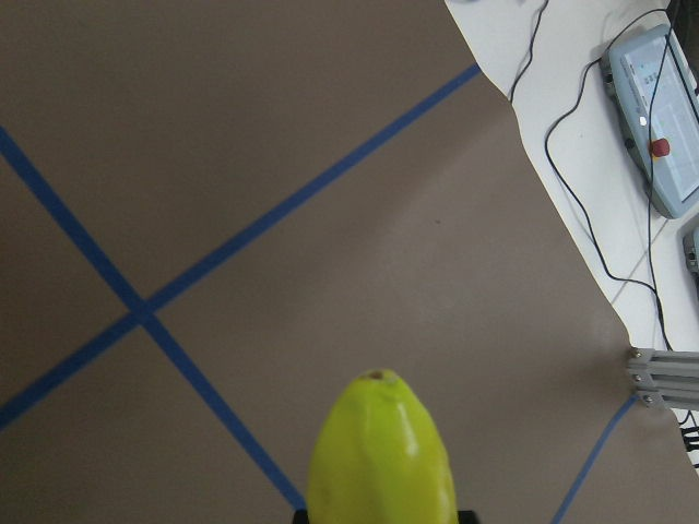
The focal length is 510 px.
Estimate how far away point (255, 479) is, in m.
0.349
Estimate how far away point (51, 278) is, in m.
0.299
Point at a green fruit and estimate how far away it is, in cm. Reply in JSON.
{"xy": [379, 463], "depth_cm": 13.6}
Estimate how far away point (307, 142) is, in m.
0.398
